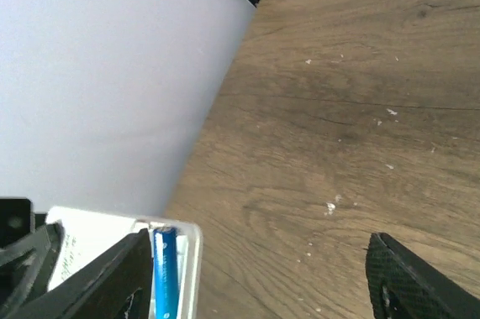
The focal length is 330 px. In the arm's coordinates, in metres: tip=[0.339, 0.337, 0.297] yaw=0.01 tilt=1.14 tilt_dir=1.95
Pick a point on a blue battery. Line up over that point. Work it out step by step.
Blue battery: at (164, 236)
Where the gripper would land: (477, 315)
Gap right in the image: about -0.064 m
Gap up in the image: about 0.017 m
Image right, in the arm's axes = (cos(yaw), sin(yaw)) = (cos(0.01), sin(0.01)) = (1.000, 0.010)
Image up, in the arm's axes = (-sin(yaw), cos(yaw)) = (-0.010, 1.000)
Move = gap right * image right + gap up * image up = -0.064 * (1.000, 0.010) + 0.017 * (-0.010, 1.000) = (-0.064, 0.016) m
Target = tip + move = (0.339, 0.337) + (-0.064, 0.016) = (0.275, 0.353) m
Length of the move = sqrt((-0.064)^2 + 0.016^2) = 0.066 m
Lined up before the move (within 0.02 m)? 0.066 >= 0.02, so no
